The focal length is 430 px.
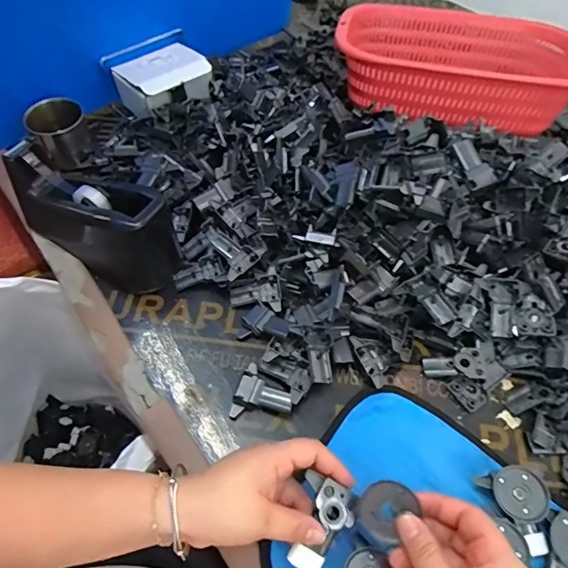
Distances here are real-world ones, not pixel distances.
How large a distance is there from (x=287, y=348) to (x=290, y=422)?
0.074 meters

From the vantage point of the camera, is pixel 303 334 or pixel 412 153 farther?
pixel 412 153

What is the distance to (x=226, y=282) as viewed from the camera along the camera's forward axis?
0.488 metres

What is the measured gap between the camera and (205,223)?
52.8 cm

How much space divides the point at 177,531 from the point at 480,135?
1.685 feet

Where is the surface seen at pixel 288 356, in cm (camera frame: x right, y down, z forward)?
(0.4, 7.5, 44.4)

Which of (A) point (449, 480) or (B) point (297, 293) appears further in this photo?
(B) point (297, 293)

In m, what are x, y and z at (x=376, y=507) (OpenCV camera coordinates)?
(0.066, 0.161, 0.311)

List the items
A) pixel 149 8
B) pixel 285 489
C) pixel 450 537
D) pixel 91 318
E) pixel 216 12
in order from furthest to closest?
pixel 216 12, pixel 149 8, pixel 91 318, pixel 285 489, pixel 450 537

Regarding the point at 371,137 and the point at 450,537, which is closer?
the point at 450,537

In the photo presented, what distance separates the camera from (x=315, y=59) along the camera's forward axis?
2.510 ft

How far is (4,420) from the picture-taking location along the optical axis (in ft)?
2.433

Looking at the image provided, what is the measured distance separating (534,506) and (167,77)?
66.6 cm

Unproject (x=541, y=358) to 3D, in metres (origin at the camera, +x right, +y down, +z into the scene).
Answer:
(0.262, 0.076, 0.452)

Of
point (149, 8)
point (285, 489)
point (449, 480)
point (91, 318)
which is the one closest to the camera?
point (285, 489)

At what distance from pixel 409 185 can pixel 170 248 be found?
0.969 ft

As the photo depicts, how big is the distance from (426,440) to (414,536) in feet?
0.434

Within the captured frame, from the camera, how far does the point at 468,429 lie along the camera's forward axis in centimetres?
42.6

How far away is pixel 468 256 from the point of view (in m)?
0.469

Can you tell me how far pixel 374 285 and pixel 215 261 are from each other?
18.5 cm

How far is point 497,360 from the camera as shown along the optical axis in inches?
18.31

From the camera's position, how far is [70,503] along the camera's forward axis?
294 millimetres

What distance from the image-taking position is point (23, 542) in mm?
285
